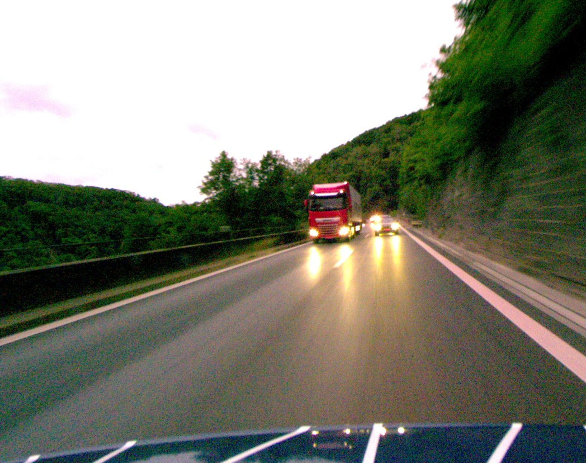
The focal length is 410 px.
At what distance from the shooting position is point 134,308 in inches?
365

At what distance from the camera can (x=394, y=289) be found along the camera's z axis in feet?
29.4

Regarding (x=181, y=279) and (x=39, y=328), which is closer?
(x=39, y=328)

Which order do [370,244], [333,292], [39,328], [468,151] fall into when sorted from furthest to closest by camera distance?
[370,244]
[468,151]
[333,292]
[39,328]

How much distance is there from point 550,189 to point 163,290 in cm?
935

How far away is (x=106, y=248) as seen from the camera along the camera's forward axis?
10.7m

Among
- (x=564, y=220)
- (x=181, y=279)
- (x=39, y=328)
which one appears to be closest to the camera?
(x=564, y=220)

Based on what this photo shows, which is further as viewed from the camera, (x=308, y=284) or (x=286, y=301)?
(x=308, y=284)

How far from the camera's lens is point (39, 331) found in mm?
7649

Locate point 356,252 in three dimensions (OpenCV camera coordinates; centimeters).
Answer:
(298, 96, 1823)

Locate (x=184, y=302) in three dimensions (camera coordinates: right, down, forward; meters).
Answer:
(-2.14, 1.49, 9.47)

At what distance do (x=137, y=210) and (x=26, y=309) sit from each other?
263ft

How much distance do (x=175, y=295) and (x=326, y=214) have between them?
16.6 meters

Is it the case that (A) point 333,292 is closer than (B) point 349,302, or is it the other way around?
(B) point 349,302

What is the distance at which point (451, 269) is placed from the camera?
1085 centimetres

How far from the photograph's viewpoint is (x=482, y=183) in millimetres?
14282

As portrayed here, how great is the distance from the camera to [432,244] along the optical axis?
1891 cm

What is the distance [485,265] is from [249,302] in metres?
6.67

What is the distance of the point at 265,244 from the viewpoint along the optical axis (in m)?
21.7

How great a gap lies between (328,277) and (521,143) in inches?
258

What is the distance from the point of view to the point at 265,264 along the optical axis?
16.1 metres

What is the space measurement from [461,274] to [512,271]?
129 cm

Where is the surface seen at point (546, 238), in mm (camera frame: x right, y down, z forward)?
(5084, 155, 7384)
